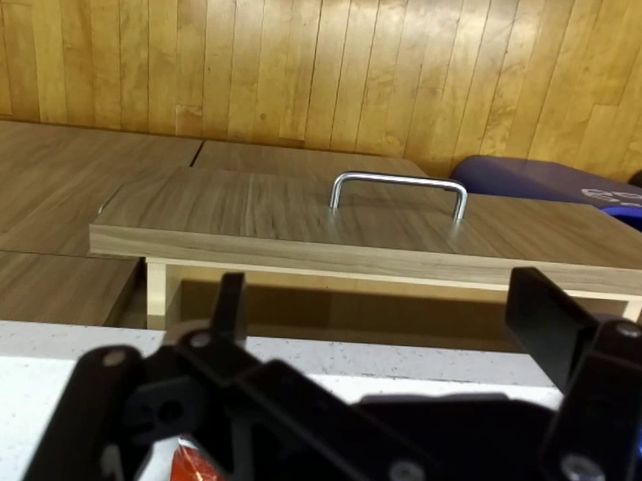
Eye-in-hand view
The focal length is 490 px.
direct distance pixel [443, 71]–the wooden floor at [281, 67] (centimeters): 34.8
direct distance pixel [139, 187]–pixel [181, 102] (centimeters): 72.4
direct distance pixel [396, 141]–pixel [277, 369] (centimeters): 106.7
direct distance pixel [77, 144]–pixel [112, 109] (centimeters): 21.6
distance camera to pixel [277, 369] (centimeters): 9.5
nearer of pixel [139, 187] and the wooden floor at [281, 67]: pixel [139, 187]
